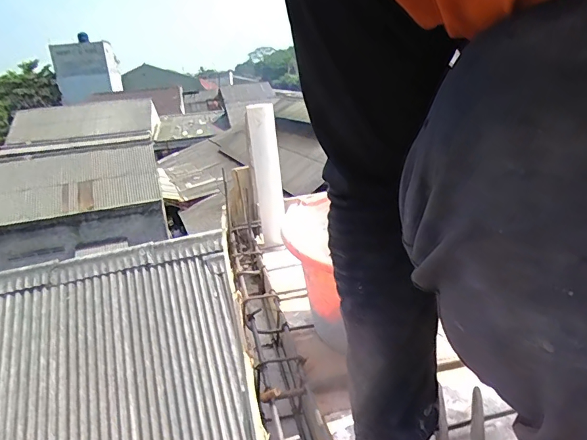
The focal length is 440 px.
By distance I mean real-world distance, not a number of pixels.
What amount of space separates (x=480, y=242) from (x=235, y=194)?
1046 millimetres

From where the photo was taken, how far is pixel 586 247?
14.9 centimetres

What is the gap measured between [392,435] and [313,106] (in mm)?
252

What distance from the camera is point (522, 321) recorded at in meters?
0.175

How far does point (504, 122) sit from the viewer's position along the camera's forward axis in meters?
0.153

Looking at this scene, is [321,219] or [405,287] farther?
[321,219]

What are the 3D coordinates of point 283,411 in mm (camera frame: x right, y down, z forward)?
(-16, 303, 703)

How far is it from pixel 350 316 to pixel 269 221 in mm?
706

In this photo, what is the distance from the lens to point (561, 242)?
150 mm

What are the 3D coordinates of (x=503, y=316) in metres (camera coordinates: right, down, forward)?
(0.085, 0.039, 0.180)

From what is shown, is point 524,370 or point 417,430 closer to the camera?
point 524,370

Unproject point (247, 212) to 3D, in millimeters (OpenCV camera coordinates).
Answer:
(-124, -20, 1195)

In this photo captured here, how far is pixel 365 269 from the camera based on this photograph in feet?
1.200

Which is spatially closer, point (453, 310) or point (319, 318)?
point (453, 310)

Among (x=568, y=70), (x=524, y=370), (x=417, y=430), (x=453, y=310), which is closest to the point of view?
(x=568, y=70)

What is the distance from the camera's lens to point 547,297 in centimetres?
16.1

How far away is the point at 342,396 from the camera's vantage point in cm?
60.6

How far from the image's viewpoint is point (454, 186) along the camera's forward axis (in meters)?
0.176

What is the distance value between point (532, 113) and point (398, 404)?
10.26 inches

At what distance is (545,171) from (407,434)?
26.0 cm

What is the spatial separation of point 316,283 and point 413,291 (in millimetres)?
301

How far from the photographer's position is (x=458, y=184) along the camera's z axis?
17.4 centimetres

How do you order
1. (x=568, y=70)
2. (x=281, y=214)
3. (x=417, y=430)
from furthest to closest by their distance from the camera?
(x=281, y=214) > (x=417, y=430) > (x=568, y=70)
